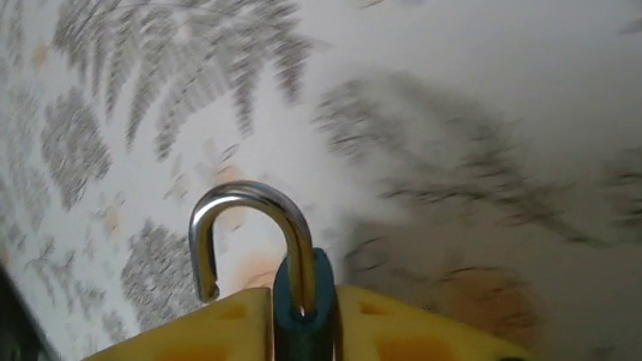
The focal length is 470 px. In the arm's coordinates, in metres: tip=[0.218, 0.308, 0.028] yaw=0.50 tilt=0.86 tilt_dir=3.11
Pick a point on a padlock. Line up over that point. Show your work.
Padlock: at (306, 319)
Spot straight below the gripper: (350, 287)
Gap right in the image ≈ 0.007 m, after correcting for the viewing angle (in raw pixels, the point is left of the landing spot)
Gap up in the image ≈ 0.003 m
Image right, in the arm's axes = (cos(yaw), sin(yaw)) = (cos(0.50), sin(0.50)) = (0.878, 0.479)
Image up, in the arm's axes = (-sin(yaw), cos(yaw)) = (-0.479, 0.878)
Move = gap right × image right + gap up × image up = 0.007 × (0.878, 0.479) + 0.003 × (-0.479, 0.878) = (0.005, 0.006) m
Target = tip + move = (0.218, 0.308) + (0.005, 0.006) = (0.223, 0.314) m
Distance to move = √(0.005² + 0.006²) = 0.008 m
Lined up already (within 0.02 m)? 0.008 < 0.02, so yes
